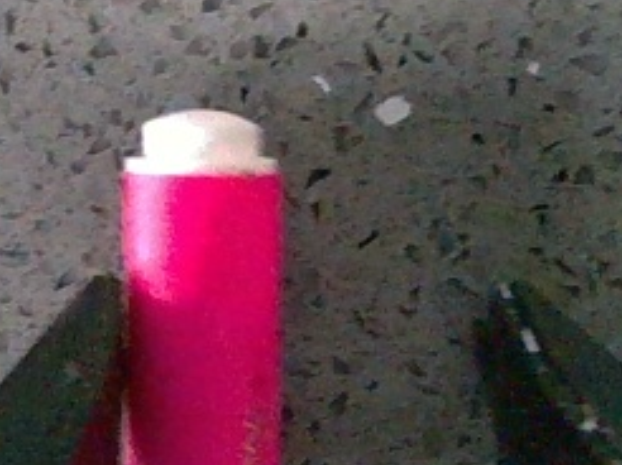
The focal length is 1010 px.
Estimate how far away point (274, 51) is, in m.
0.11
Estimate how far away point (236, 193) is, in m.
0.09
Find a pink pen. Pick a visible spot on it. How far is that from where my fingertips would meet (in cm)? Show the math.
Where the fingertips would meet: at (284, 311), depth ≈ 10.0 cm
Pink pen: at (201, 243), depth ≈ 9.1 cm
Forward = object depth - fingertip depth = 9.1 - 10.0 = -0.9 cm
Right of the fingertips ≈ -0.8 cm
Down from the fingertips ≈ -0.8 cm
Straight-line distance = √(forward² + right² + down²) = √((-0.9)² + (-0.8)² + (-0.8)²) = 1.4 cm
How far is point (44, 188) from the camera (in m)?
0.11
